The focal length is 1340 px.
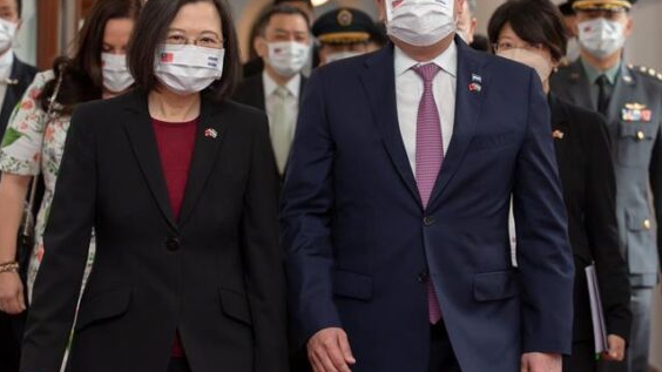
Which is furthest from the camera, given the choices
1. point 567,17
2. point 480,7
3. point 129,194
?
point 480,7

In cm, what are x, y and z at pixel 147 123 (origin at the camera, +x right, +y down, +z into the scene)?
(-40, -13, 289)

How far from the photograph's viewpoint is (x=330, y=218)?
9.71 feet

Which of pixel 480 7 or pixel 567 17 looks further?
pixel 480 7

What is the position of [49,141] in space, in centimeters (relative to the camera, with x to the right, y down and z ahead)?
(-78, -12, 372)

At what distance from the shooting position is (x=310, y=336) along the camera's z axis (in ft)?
9.11

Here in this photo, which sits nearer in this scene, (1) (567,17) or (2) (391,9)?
(2) (391,9)

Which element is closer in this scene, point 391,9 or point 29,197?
point 391,9

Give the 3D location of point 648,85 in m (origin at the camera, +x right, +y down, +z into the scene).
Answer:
(1.16, -0.37, 4.90)

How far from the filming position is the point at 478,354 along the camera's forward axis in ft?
9.17

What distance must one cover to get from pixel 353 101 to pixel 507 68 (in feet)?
1.13

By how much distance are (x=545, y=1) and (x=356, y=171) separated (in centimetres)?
119

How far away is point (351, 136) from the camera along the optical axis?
2.88 m

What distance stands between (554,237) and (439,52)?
19.3 inches

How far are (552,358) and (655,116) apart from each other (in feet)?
7.17

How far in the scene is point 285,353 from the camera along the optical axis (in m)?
2.89

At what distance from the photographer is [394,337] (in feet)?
9.28

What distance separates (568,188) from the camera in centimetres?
369

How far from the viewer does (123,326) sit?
2813 millimetres

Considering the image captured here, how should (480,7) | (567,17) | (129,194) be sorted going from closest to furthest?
(129,194) < (567,17) < (480,7)

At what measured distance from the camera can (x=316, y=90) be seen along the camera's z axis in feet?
9.75

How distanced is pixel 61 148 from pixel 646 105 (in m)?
2.19

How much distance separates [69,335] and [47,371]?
0.09 m
